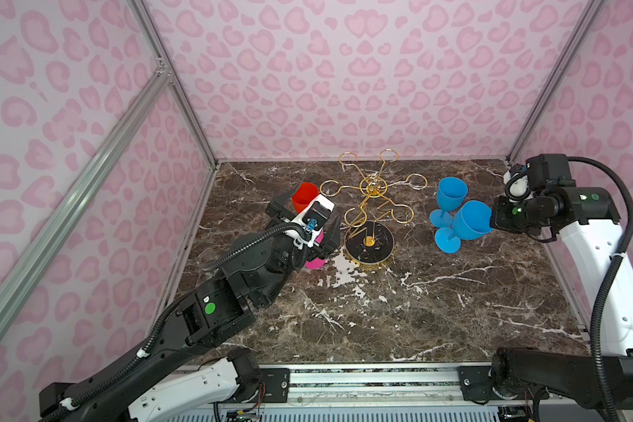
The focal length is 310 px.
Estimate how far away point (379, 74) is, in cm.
99.9
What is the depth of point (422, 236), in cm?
101.7
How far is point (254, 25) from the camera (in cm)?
88.6
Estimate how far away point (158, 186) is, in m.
0.95
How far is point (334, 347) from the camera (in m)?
0.81
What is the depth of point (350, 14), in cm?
87.3
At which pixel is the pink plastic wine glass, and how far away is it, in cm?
(317, 263), 95.1 cm
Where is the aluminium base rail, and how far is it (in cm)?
(315, 394), 73.9 cm
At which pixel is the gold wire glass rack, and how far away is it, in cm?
(367, 241), 96.7 cm
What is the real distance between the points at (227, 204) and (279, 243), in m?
0.68
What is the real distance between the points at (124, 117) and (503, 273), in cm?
111.8
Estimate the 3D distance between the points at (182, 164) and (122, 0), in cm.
48.9
